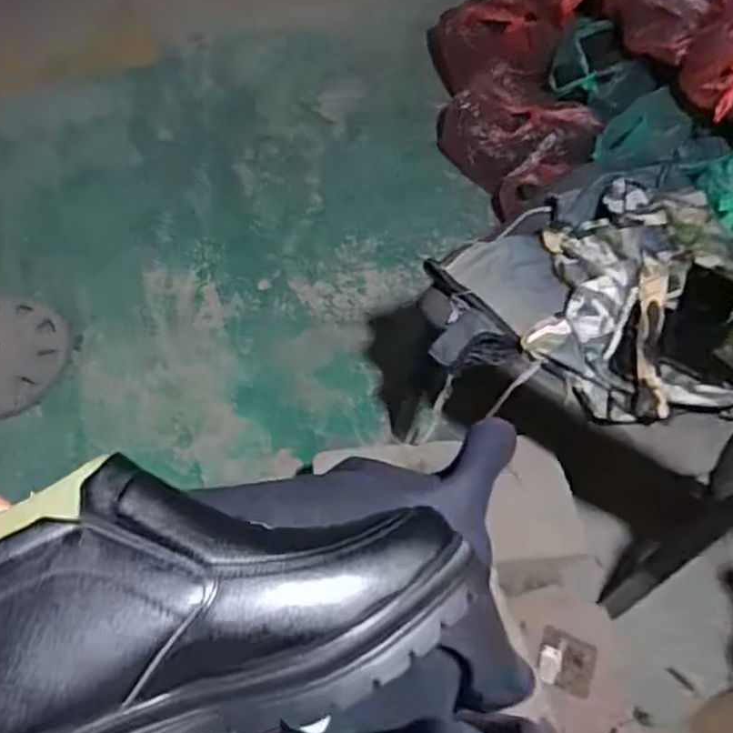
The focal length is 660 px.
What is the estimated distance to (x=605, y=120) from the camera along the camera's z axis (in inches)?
64.66

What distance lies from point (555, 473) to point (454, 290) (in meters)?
0.371

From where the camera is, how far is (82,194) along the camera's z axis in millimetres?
1587

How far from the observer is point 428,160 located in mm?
1746

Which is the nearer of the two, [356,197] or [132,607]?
[132,607]

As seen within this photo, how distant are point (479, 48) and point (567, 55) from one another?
0.850ft

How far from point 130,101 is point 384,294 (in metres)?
0.877

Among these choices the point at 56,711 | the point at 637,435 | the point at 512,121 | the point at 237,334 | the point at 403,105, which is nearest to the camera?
the point at 56,711

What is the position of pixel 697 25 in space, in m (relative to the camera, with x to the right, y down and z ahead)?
(0.660, -0.703, 1.418)

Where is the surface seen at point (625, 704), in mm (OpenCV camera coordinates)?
(377, 502, 1163)

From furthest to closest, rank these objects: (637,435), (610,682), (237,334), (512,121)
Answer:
(512,121) > (237,334) > (610,682) > (637,435)

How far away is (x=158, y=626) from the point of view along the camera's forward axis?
0.962 feet

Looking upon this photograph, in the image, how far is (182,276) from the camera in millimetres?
1492

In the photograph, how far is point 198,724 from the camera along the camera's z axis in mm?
295

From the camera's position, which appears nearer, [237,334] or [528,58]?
[237,334]

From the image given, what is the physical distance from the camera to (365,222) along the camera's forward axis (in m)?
1.618

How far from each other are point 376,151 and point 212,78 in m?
0.477

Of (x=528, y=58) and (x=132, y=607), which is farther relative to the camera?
(x=528, y=58)

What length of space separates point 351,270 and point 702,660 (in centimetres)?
93.9

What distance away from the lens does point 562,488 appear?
3.719 ft

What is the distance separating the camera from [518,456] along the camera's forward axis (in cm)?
114.7

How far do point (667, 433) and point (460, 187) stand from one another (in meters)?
0.952

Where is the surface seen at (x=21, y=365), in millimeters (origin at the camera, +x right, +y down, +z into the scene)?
(-739, -3, 1316)
